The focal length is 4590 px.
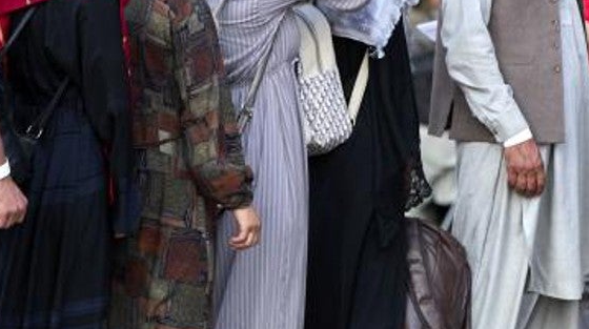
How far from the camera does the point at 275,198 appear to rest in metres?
11.3

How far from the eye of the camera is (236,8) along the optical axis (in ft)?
37.1

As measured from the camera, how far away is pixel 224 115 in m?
10.7

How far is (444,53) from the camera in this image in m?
12.3

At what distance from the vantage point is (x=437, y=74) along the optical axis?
12.5 metres

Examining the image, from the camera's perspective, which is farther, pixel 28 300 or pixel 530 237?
pixel 530 237

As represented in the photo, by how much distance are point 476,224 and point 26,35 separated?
2335mm

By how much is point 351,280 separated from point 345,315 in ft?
0.31

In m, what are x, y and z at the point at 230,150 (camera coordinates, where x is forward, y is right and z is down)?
(10.63, -0.15, -0.03)

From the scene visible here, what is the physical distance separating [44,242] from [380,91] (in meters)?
1.85

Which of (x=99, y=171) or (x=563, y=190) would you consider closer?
(x=99, y=171)

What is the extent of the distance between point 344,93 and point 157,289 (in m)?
1.24

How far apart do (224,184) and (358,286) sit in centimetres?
132

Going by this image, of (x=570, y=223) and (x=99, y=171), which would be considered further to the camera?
(x=570, y=223)

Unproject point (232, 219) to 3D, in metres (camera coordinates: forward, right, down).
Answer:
(11.33, -0.15, 0.14)

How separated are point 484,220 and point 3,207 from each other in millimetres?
2700

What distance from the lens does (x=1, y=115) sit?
10.3 metres

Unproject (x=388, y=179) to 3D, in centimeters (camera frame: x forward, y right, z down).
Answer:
(1184, 24, 4)

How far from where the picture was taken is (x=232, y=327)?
1135cm

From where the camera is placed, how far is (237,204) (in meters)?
10.7

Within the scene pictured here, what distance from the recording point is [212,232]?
429 inches
